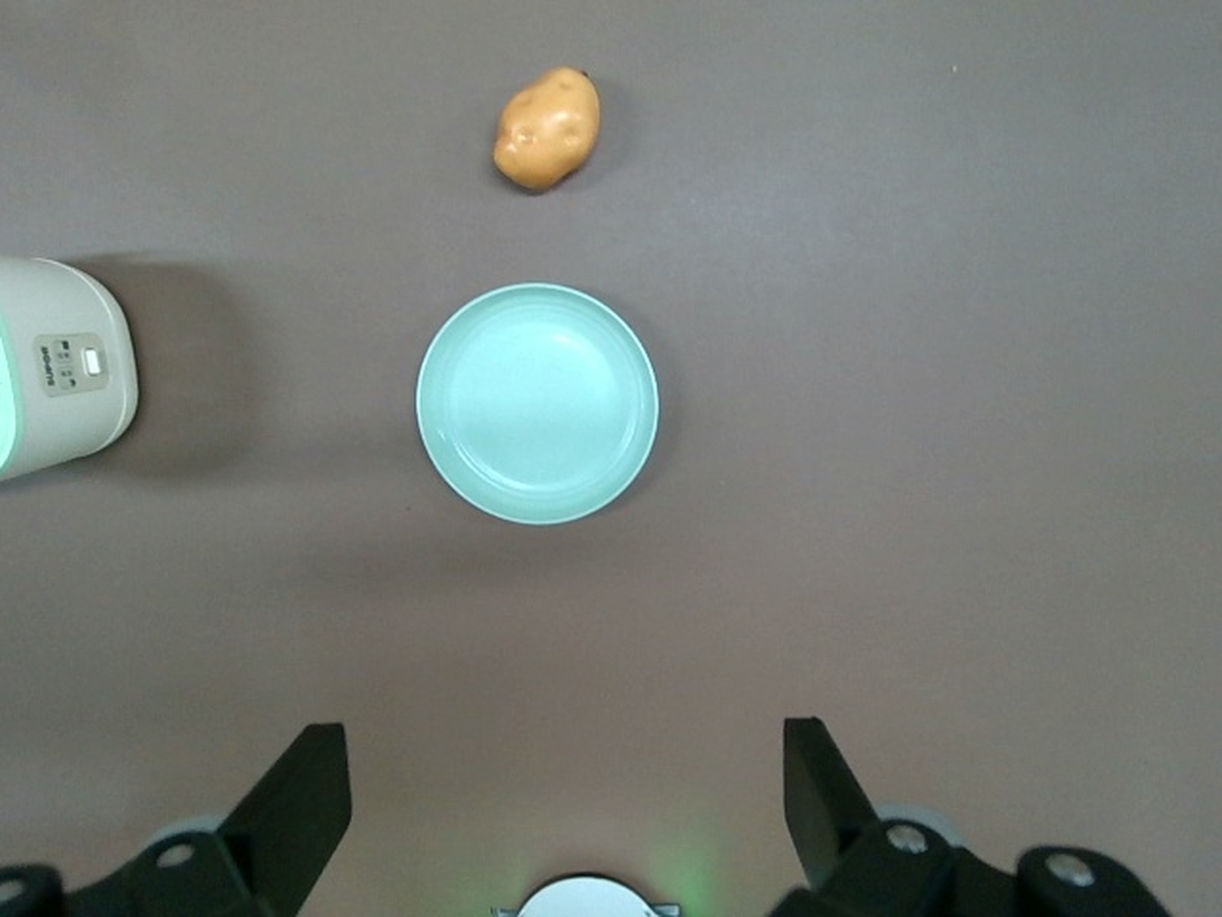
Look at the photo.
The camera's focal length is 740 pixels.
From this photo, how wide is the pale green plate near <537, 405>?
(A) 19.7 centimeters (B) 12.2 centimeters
(A)
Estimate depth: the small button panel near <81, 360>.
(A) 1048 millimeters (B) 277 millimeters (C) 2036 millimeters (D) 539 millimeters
(D)
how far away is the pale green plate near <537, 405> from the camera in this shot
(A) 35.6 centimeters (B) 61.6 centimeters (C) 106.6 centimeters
(B)
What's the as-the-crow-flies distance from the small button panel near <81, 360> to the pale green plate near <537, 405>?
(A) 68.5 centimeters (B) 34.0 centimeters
(B)
